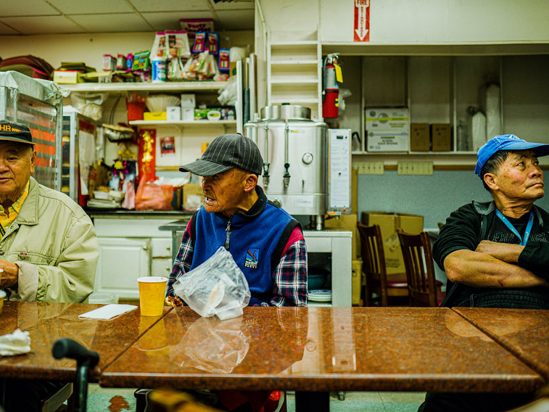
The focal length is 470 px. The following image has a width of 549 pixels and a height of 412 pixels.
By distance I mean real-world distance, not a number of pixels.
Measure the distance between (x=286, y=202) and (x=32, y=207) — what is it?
2067mm

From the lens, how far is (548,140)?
5596mm

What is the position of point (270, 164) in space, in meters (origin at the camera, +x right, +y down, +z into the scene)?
(-0.04, -0.33, 3.73)

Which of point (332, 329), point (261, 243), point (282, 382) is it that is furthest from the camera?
point (261, 243)

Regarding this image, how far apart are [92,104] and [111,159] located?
0.70 m

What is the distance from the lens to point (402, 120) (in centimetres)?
553

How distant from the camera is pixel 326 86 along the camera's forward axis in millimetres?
4241

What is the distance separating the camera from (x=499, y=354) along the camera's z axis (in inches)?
44.4

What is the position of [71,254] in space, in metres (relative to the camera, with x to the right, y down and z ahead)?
(-0.88, 0.21, 1.99)

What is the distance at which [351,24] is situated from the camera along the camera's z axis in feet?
14.0

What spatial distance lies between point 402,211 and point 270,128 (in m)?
2.54

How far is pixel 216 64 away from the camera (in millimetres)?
5234

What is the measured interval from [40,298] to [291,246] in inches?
38.9

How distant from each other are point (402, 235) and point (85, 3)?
391cm

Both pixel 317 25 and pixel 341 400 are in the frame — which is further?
pixel 317 25

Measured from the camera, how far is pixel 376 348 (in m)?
1.16

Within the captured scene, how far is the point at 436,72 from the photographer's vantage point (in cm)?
560

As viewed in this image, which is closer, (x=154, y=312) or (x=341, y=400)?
(x=154, y=312)

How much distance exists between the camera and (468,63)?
5.59 meters

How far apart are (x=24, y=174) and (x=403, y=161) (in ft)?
14.5

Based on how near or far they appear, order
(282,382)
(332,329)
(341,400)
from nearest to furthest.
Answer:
(282,382) < (332,329) < (341,400)

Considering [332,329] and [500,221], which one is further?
[500,221]

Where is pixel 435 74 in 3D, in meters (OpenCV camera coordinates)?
(1.90, -1.56, 5.61)
